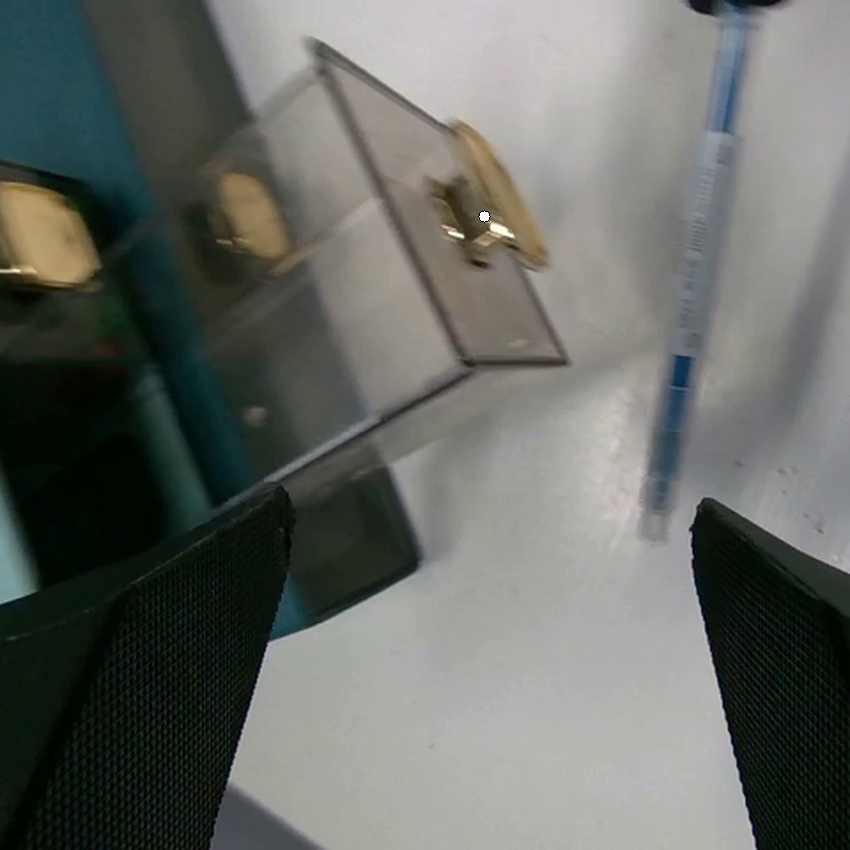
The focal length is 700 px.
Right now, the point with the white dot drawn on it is 0.071 metres from the gripper tips.
